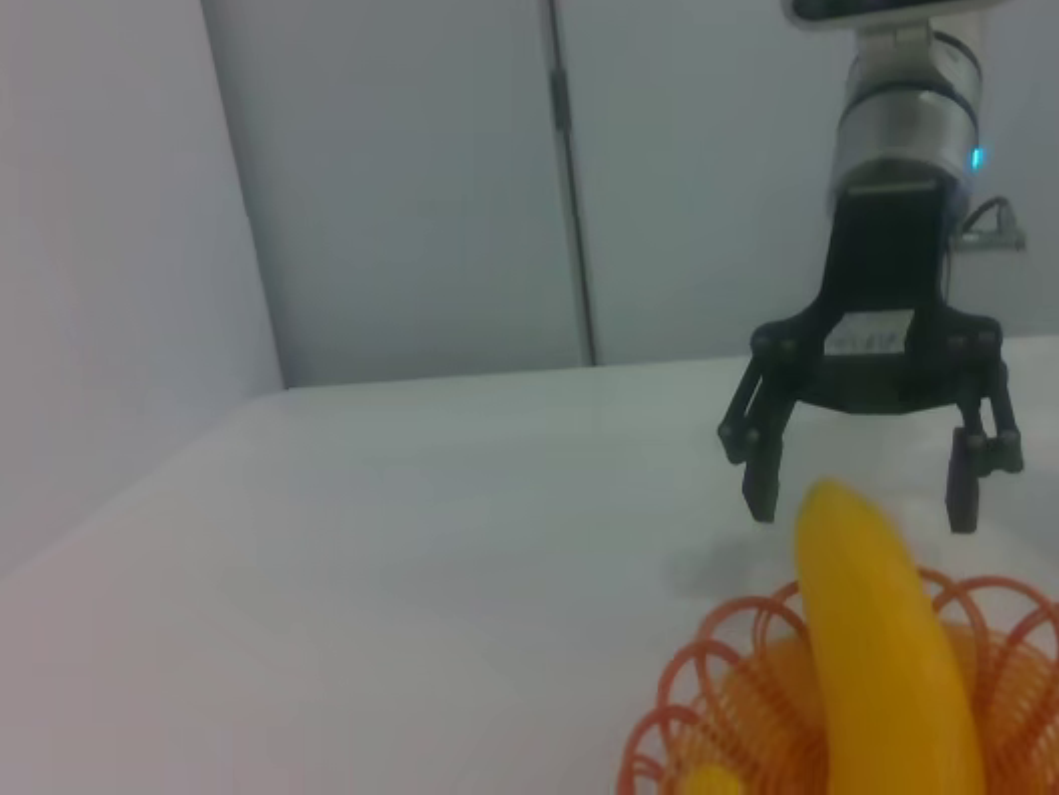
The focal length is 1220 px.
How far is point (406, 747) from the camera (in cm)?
42.9
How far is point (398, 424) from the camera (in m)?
0.797
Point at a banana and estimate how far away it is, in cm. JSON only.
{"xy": [885, 663], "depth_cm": 33.7}
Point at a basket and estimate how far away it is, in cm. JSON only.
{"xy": [1047, 715], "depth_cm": 34.9}
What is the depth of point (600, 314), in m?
0.880
